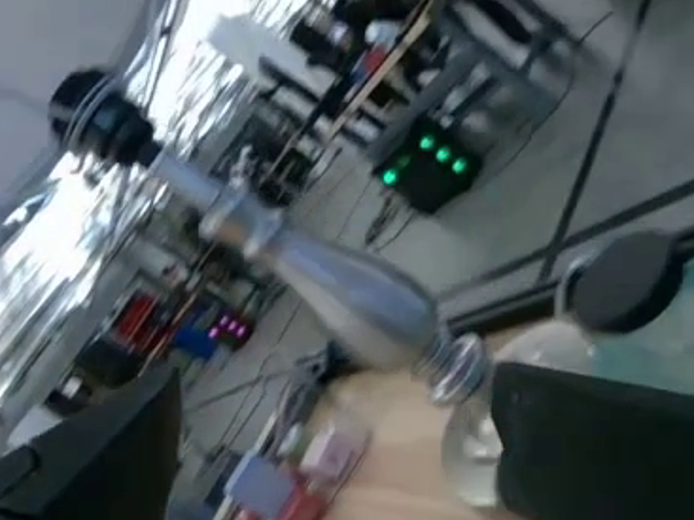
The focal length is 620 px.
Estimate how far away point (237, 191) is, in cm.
33.5
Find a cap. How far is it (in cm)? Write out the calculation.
Location: (624, 280)
Edges: (563, 315), (683, 255)
Size in pixels = √((683 - 563)² + (315 - 255)²) = 134 px
True size ≈ 5.0 cm
Distance from the camera = focal length · true size / size in pixels = 620 · 5.0 / 134 = 23.1 cm
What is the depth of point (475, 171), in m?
3.63
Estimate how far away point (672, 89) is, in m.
2.25
